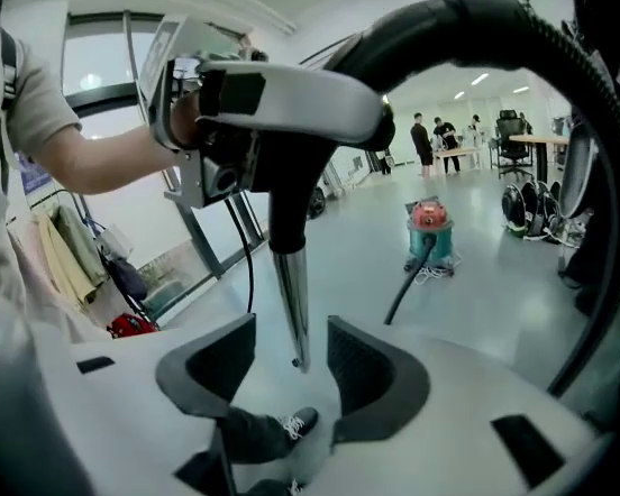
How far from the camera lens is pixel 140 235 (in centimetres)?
128.7

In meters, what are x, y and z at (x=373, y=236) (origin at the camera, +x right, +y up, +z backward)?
(0.728, 0.129, -1.916)

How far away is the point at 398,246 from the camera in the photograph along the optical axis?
157.5 centimetres

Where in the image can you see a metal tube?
(293, 302)

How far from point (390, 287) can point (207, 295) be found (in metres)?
1.906

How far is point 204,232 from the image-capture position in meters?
1.917

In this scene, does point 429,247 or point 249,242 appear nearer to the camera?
point 429,247

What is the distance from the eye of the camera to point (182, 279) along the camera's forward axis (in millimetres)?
1712

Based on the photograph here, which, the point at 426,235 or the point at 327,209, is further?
the point at 327,209

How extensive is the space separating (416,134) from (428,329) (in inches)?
167.56

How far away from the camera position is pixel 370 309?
1.065 metres

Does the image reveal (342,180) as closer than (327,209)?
No

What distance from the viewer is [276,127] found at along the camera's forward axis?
83 mm

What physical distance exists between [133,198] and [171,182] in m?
0.467

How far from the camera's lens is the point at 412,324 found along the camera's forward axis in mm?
848

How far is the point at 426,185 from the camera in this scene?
3038mm

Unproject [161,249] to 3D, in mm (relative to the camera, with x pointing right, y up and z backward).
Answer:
(-1647, -46, -1484)

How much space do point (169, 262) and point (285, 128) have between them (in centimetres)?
219.2
